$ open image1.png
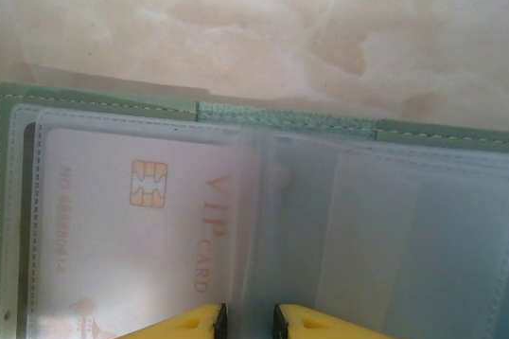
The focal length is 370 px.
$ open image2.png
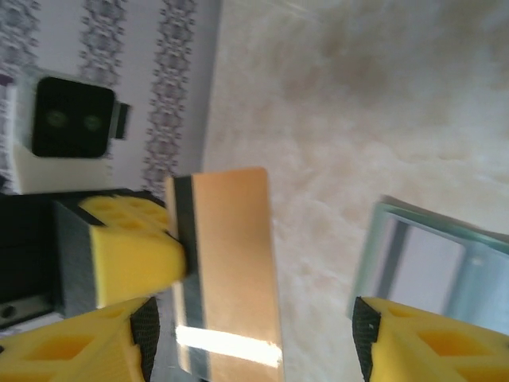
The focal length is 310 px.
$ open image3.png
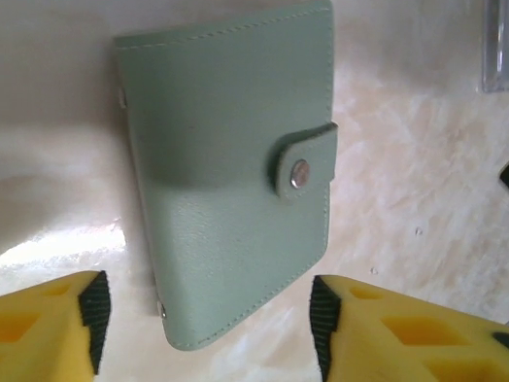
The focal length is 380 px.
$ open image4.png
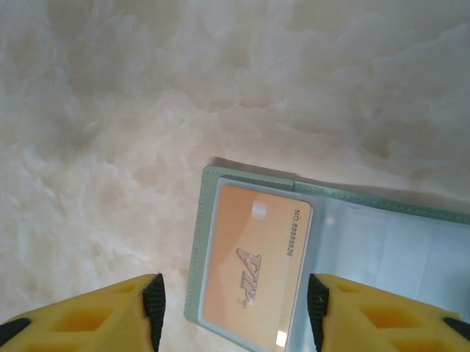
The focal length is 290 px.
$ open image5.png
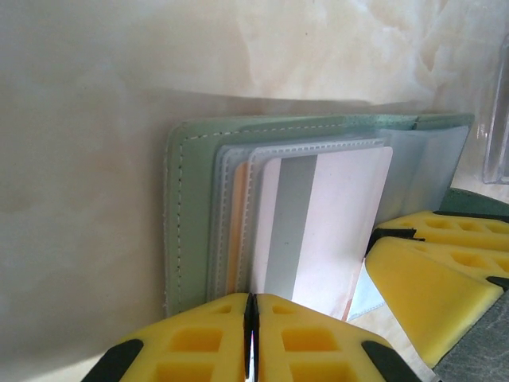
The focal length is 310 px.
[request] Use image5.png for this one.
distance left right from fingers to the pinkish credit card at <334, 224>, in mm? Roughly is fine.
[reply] right: 27
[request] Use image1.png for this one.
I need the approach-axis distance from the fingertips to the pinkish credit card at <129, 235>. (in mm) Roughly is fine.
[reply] 10
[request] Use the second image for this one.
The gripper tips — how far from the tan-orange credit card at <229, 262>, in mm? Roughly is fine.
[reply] 30
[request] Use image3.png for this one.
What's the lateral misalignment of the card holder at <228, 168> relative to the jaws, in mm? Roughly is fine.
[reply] right: 5
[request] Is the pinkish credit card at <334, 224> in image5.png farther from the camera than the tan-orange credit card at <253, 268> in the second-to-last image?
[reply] No.
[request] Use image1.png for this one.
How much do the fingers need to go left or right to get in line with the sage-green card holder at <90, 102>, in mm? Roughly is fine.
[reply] left: 43
